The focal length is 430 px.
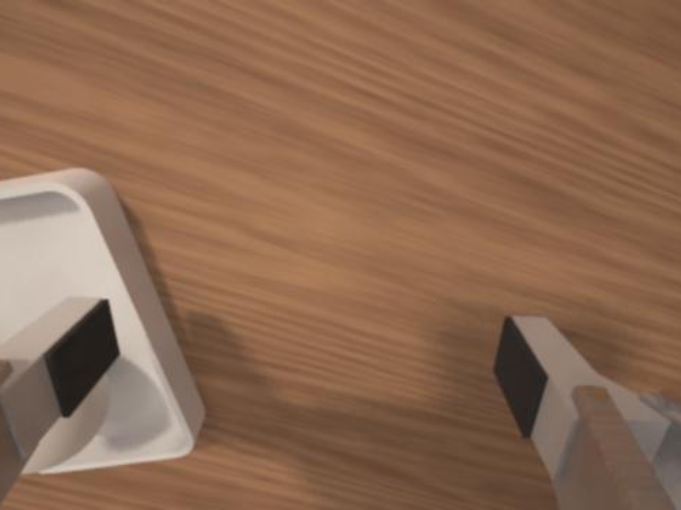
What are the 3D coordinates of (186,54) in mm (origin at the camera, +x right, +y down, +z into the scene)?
(-44, -58, 124)

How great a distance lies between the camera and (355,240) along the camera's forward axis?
5.86 inches

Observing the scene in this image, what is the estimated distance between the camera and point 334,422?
18.7 cm

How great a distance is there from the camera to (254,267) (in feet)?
0.504

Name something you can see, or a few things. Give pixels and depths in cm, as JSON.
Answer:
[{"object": "tray", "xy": [31, 268], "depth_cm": 15.1}]

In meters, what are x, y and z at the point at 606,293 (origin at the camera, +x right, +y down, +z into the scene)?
(0.099, 0.015, 0.158)

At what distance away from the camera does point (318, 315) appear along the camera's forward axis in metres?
0.162

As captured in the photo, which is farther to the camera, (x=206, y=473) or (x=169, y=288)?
(x=206, y=473)

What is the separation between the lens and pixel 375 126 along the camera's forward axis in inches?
5.21

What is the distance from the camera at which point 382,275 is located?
155mm

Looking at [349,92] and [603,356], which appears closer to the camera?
[349,92]

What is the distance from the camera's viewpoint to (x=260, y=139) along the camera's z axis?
134 millimetres

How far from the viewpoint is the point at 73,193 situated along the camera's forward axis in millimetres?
126

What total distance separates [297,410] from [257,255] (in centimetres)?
7.5

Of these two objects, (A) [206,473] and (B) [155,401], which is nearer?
(B) [155,401]

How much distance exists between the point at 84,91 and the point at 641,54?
0.165 m

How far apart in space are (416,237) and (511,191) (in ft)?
0.113

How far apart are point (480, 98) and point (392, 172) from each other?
1.34 inches
